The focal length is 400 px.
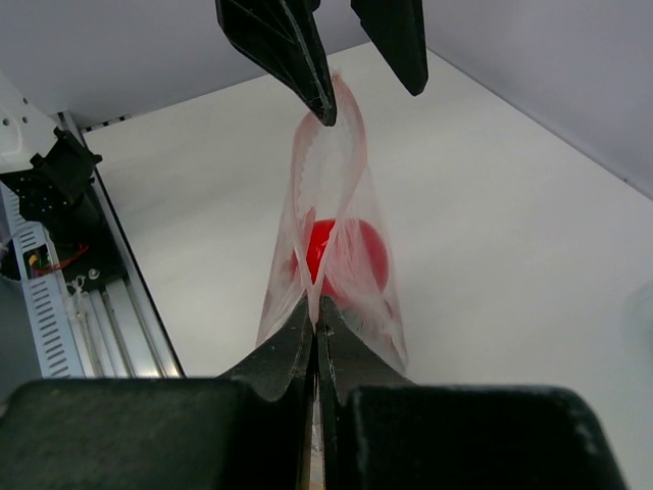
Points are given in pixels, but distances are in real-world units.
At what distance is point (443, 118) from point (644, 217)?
0.349 metres

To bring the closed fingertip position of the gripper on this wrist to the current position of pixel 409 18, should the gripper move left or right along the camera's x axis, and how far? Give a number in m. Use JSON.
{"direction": "right", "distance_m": 0.043}

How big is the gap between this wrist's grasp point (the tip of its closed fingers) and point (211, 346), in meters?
0.349

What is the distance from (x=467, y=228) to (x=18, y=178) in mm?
554

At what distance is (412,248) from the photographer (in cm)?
54.6

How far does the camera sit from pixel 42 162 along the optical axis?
16.62 inches

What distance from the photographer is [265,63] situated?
205 millimetres

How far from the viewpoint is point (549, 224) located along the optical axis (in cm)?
57.6

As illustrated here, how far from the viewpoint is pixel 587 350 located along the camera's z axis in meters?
0.463

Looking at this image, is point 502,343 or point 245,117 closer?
point 502,343

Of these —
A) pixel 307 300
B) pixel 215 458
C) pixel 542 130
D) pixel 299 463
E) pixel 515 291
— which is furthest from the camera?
pixel 542 130

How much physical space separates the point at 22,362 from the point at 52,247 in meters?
0.157

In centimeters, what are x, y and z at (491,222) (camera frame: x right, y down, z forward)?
(23.9, -3.8, 57.7)

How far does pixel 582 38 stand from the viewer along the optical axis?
62.3 cm

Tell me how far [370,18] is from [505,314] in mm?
399

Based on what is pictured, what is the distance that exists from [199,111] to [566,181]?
0.635 meters

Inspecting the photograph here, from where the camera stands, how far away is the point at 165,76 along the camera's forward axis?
76.5 cm

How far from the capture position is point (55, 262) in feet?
1.690

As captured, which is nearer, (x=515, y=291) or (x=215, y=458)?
(x=215, y=458)

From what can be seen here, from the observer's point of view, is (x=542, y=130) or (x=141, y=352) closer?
(x=141, y=352)

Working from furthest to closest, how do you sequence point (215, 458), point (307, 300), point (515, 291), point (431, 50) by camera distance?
point (431, 50) > point (515, 291) > point (307, 300) > point (215, 458)

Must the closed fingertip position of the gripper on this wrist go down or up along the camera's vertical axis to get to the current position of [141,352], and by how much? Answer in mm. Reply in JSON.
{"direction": "down", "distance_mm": 99}

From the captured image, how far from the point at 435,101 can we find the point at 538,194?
26.8 centimetres

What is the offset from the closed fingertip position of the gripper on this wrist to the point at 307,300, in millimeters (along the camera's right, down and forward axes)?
(-3, -3, -15)

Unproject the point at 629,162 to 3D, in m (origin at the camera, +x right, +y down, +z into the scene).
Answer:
(0.493, -0.139, 0.644)

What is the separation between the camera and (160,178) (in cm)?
61.9

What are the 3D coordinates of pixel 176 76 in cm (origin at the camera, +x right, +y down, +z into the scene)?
(-29.4, -33.7, 77.6)
